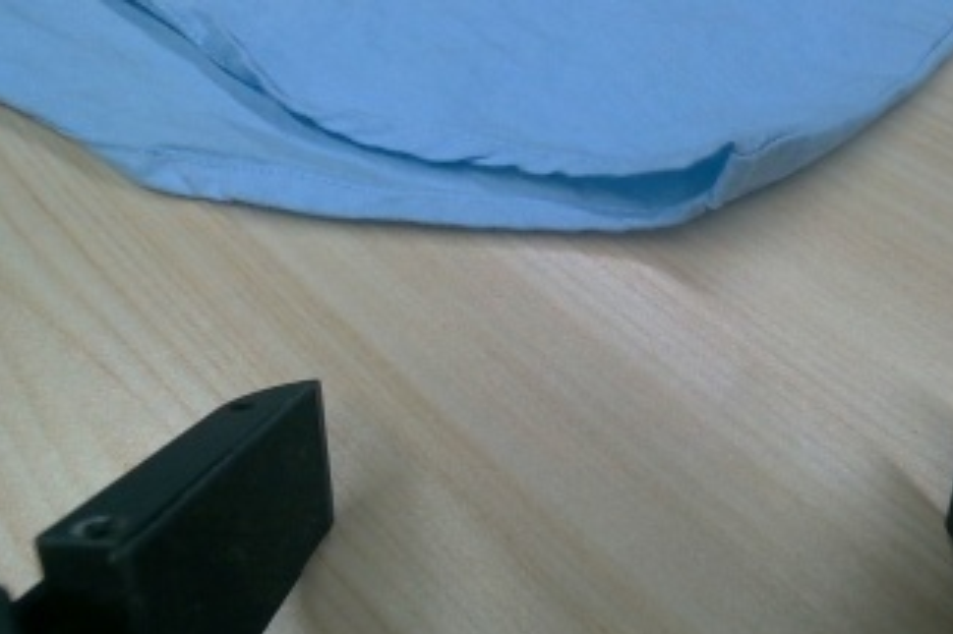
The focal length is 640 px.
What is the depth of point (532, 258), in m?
0.113
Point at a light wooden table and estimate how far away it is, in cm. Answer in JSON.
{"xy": [615, 387], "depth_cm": 10.2}
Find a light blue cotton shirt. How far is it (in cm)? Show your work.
Position in the image: (541, 89)
Edge pixels: (30, 116), (877, 116)
Size in pixels = 877 − 30 = 847 px
Real size ≈ 16.6 cm
Depth = focal length × real size / size in pixels = 640 × 16.6 / 847 = 12.5 cm
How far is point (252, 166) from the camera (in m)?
0.120
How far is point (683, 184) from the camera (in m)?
0.114
